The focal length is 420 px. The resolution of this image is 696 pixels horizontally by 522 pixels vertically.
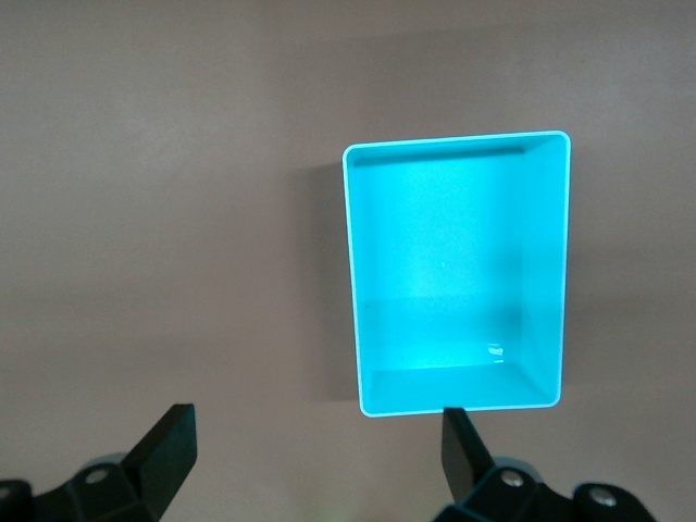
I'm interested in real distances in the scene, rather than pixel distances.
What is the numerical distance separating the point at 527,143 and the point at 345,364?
1.148ft

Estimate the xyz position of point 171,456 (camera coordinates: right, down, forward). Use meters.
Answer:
(-0.056, 0.060, 0.130)

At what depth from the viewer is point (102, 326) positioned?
556mm

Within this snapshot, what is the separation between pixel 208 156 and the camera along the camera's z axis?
50.9 centimetres

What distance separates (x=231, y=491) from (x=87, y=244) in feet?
1.302

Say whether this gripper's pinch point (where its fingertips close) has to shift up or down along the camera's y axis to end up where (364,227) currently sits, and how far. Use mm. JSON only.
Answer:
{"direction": "up", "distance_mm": 103}

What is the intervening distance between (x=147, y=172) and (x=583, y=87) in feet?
1.736

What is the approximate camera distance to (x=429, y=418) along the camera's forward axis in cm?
57.3

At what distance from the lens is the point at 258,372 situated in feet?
1.854

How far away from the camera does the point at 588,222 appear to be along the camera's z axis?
51.5 cm

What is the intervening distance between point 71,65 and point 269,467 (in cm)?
57.5

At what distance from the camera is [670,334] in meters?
0.539

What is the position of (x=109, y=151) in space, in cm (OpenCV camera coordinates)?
(-29.5, -13.6, 51.0)

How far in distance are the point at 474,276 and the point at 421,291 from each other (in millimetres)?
71

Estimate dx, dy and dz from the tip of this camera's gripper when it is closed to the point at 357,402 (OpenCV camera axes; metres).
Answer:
(0.020, 0.131, 0.408)

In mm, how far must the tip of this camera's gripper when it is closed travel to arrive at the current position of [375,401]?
357

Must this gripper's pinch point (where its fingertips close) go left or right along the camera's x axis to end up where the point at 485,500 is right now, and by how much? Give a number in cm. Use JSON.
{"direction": "right", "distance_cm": 4.2}

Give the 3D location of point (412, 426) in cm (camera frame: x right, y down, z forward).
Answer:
(8.5, 22.6, 57.7)

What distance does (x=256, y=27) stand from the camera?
0.479m

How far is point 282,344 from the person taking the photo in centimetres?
55.6

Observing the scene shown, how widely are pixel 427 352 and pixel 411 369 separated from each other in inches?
1.22

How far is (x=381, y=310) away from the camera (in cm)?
54.8
